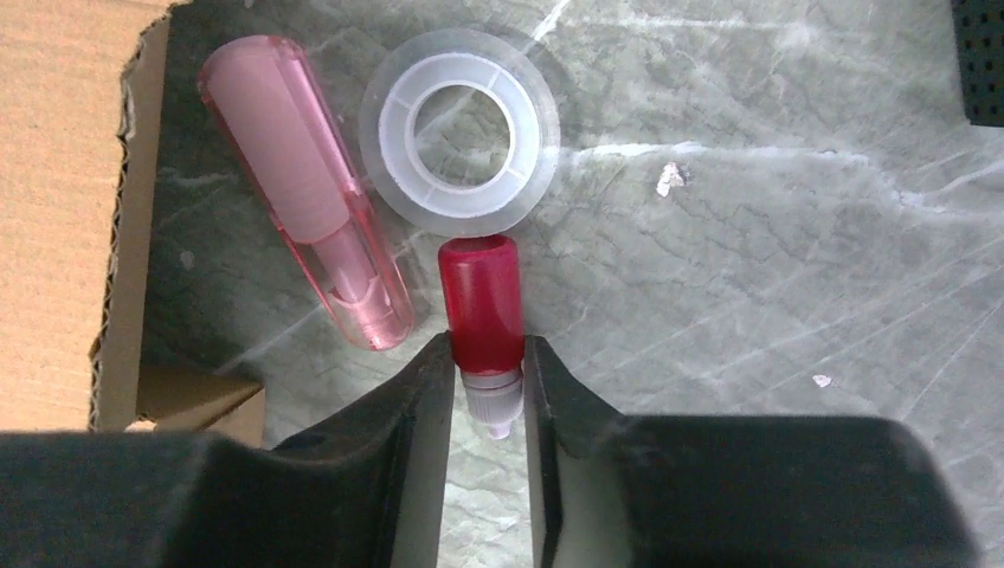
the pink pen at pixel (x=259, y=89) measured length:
8.4 centimeters
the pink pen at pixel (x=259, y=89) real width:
2.5 centimeters
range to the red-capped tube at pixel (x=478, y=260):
12.8 centimeters
